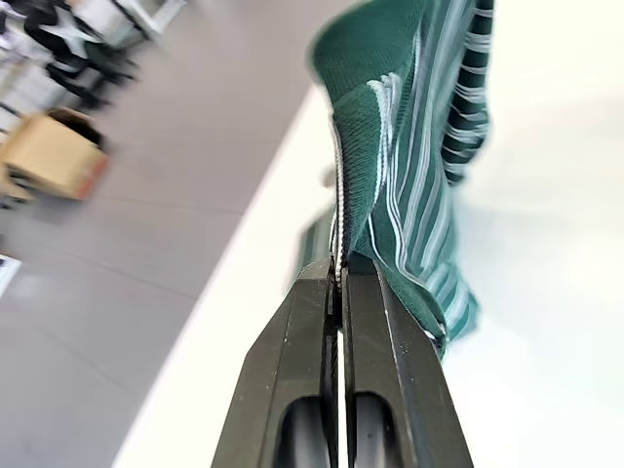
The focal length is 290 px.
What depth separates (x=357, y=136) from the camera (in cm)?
8.7

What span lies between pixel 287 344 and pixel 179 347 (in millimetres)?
480

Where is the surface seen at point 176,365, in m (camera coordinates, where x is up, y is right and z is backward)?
(-0.177, -0.223, -0.457)

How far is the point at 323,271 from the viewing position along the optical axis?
0.080 meters

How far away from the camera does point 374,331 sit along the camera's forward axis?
6.2 centimetres

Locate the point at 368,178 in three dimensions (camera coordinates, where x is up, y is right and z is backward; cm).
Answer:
(2.1, 1.4, -8.6)

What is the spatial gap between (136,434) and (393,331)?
0.539 m

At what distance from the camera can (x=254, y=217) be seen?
52.7 cm

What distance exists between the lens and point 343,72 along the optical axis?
0.302 feet

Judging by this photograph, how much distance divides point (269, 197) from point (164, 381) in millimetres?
342

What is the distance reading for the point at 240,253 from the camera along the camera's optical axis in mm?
503

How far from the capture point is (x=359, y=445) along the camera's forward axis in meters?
0.054

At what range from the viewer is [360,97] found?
8.8 cm
